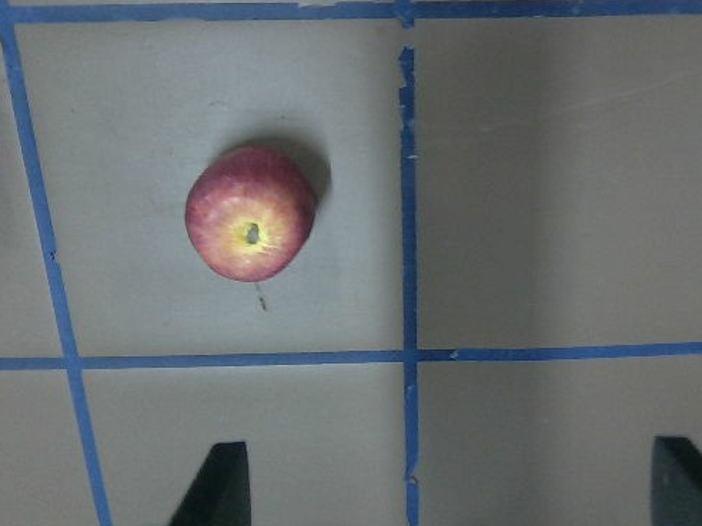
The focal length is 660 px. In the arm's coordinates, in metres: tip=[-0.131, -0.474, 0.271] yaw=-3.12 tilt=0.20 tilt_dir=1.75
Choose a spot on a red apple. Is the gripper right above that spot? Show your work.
Red apple: at (250, 207)
Spot straight below the gripper: (402, 173)
Error right in the picture ≈ -0.087 m
Error up in the picture ≈ -0.002 m
Picture right, in the arm's axes = (cos(yaw), sin(yaw)) = (cos(-3.12), sin(-3.12)) = (-1.000, -0.022)
Picture up, in the arm's axes = (-sin(yaw), cos(yaw)) = (0.022, -1.000)
Move = error right × picture right + error up × picture up = -0.087 × (-1.000, -0.022) + (-0.002) × (0.022, -1.000) = (0.087, 0.004) m
Goal = tip + move = (-0.131, -0.474) + (0.087, 0.004) = (-0.044, -0.470) m
Distance to move = √(0.087² + 0.004²) = 0.087 m
Lined up (within 0.02 m)? 0.087 ≥ 0.02, so no
